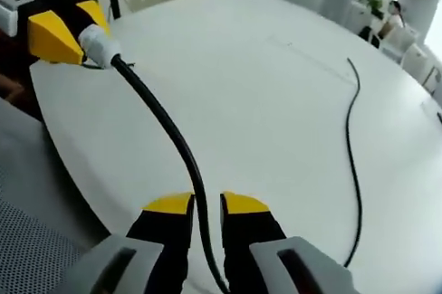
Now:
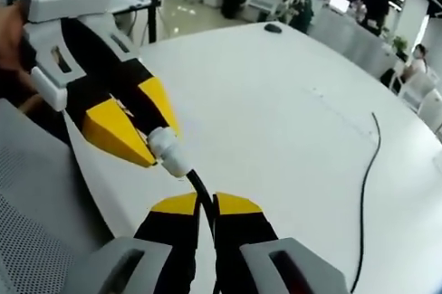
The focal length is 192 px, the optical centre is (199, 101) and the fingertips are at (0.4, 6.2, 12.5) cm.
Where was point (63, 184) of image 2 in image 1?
[40, 165]
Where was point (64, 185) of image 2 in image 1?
[41, 166]
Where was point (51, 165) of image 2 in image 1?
[24, 143]
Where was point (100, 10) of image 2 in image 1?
out of view
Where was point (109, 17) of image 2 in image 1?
out of view
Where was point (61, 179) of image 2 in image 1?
[36, 159]
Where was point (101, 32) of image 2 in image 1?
out of view
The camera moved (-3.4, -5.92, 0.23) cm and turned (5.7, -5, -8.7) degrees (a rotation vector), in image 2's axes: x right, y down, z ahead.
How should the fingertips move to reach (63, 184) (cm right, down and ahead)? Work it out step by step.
In image 1: (40, 165)
Lens distortion: too large to triangulate
Estimated depth ≈ 22.3 cm
Right of the camera ≈ -21.1 cm
Down from the camera ≈ 13.1 cm
Offset = (right, down, depth) - fingertips = (-21.1, 13.1, 22.3) - (0.4, 6.2, 12.5) = (-21.5, 6.9, 9.8) cm
Between the fingers? no
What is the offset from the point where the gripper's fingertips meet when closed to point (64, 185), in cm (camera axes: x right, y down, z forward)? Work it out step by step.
In image 1: (41, 166)
Lens distortion: too large to triangulate
Estimated depth ≈ 22.3 cm
Right of the camera ≈ -21.0 cm
Down from the camera ≈ 13.2 cm
Offset = (right, down, depth) - fingertips = (-21.0, 13.2, 22.3) - (0.4, 6.2, 12.5) = (-21.4, 7.0, 9.8) cm
Between the fingers? no
